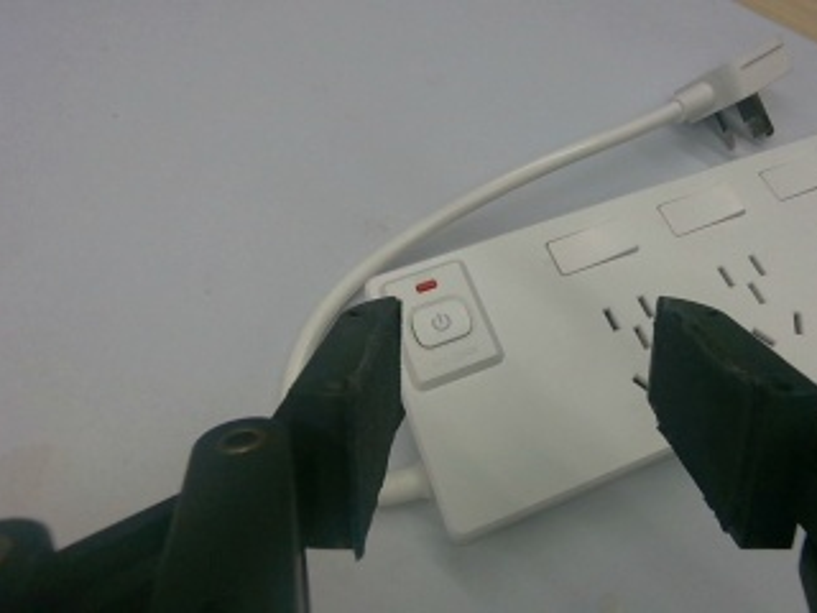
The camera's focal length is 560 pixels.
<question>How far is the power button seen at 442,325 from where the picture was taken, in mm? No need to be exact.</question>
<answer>172</answer>
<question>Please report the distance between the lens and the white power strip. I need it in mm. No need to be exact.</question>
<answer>192</answer>
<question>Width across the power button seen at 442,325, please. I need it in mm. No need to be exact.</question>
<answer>17</answer>
